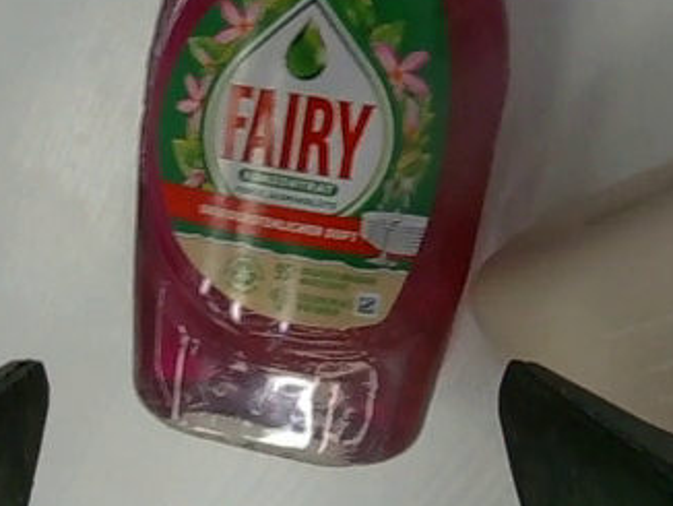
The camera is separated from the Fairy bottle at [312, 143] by 19.1 cm.
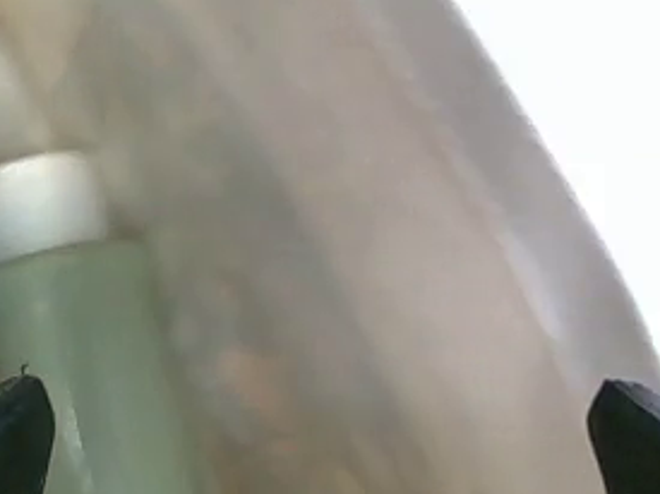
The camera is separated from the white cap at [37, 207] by 32.3 cm.
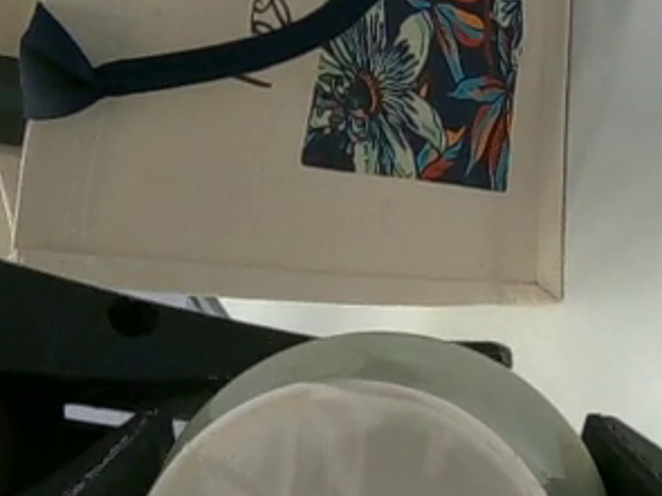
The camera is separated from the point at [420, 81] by 38.5 cm.
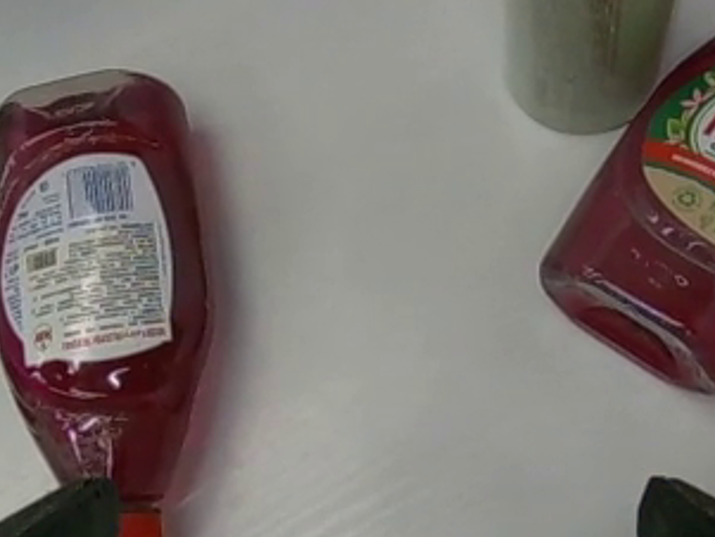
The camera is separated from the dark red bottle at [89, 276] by 36.4 cm.
